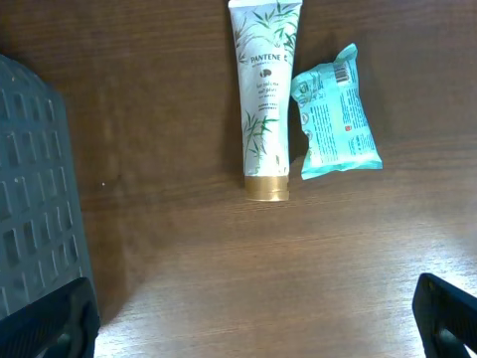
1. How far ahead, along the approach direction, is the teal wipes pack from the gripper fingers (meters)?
Approx. 0.265 metres.
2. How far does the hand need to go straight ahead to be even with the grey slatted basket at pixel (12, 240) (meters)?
Approx. 0.127 metres.
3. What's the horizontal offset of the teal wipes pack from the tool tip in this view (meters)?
Right 0.071 metres.
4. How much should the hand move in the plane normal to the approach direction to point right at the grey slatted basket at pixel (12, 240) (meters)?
Left 0.187 metres, then down 0.076 metres.
